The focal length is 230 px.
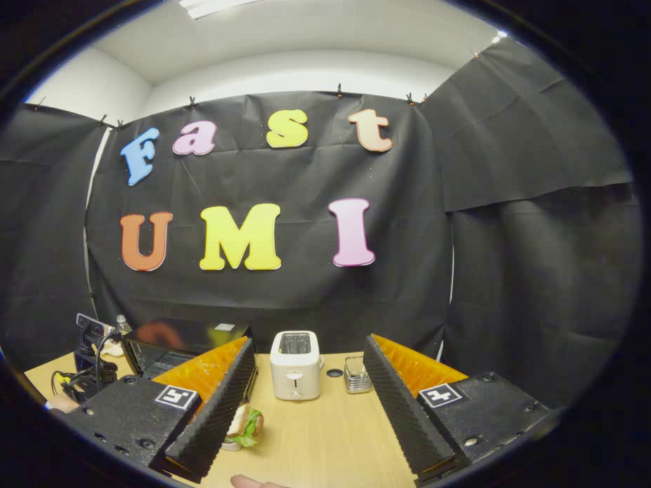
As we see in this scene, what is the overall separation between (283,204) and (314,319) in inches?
21.65

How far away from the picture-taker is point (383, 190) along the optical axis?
905 millimetres

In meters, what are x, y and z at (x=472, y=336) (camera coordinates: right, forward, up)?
(0.581, 0.662, -0.388)

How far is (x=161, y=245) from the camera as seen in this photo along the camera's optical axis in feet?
2.636

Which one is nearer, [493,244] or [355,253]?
[493,244]

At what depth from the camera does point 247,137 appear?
2.957 ft

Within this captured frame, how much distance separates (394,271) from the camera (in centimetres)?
90.5

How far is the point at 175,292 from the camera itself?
2.592 feet

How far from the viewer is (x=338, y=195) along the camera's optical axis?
3.008 ft

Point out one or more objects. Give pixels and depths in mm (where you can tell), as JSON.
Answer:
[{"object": "sandwich", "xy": [245, 424]}, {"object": "oven", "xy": [177, 338], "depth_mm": 465}]

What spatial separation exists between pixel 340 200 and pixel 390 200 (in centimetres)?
21.2

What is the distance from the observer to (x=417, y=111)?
96.2cm

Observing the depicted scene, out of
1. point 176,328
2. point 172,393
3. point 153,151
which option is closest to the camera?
point 172,393

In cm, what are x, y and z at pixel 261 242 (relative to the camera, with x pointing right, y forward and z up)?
(-25.6, 87.6, 0.6)

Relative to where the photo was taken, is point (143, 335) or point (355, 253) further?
point (355, 253)

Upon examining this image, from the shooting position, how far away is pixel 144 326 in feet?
1.617

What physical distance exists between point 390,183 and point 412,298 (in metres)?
0.556

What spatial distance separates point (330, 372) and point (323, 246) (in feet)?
1.751
